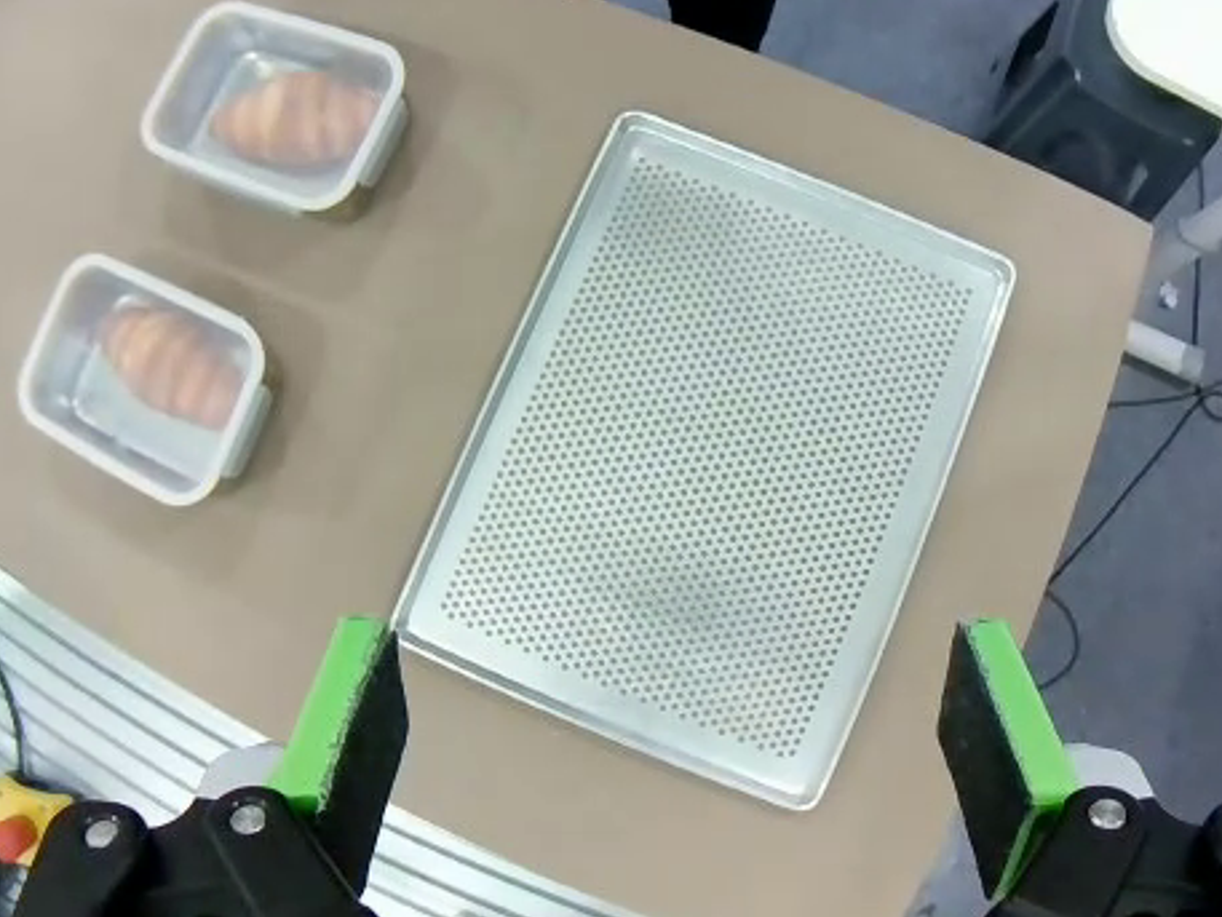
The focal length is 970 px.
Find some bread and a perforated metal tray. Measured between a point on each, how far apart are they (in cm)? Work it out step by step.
Bread: at (298, 121), depth ≈ 64.8 cm
Perforated metal tray: at (683, 522), depth ≈ 63.6 cm
Difference across the image ≈ 39.4 cm
Depth difference = 64.8 − 63.6 = 1.2 cm
Total distance = √(difference across the image² + depth difference²) = √(39.4² + 1.2²) = 39.4 cm
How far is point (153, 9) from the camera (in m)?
0.715
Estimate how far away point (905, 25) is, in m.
1.687
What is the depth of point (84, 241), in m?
0.677
